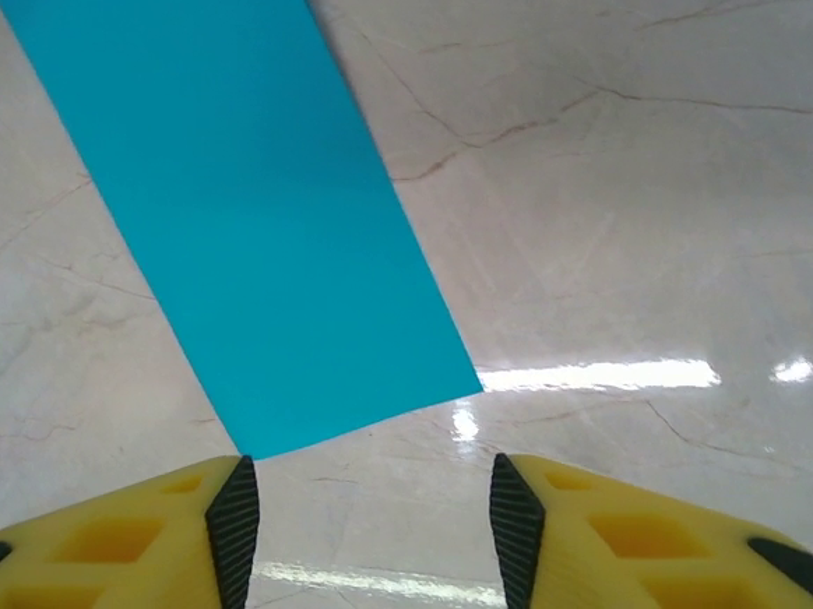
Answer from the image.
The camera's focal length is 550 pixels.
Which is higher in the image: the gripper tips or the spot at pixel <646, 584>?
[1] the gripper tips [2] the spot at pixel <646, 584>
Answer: [1] the gripper tips
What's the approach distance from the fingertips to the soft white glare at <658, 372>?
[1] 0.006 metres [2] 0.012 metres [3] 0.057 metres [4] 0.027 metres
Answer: [3] 0.057 metres
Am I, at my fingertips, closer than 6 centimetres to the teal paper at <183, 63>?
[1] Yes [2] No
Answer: [2] No
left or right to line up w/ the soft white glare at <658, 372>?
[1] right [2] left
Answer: [1] right
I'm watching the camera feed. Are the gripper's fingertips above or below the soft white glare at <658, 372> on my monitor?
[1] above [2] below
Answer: [2] below
